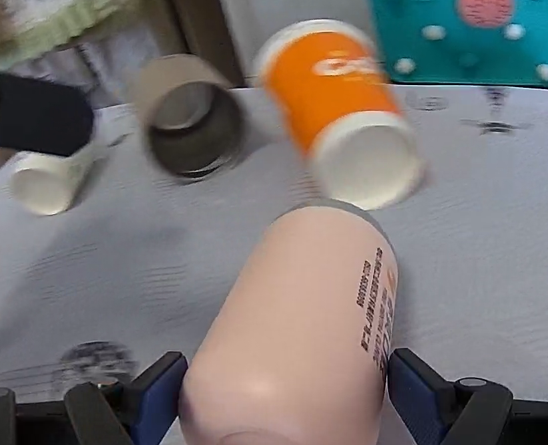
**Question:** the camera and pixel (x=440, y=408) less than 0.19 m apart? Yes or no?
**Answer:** Yes

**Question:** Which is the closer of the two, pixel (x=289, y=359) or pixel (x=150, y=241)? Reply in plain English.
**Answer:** Depth-wise, of pixel (x=289, y=359) and pixel (x=150, y=241), the nearer is pixel (x=289, y=359).

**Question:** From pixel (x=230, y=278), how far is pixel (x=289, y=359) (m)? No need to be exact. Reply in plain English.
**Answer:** Pixel (x=289, y=359) lies at a distance from pixel (x=230, y=278) of about 0.15 m.

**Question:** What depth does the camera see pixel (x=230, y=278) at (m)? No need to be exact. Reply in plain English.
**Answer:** Looking through the camera, pixel (x=230, y=278) is about 0.27 m away.

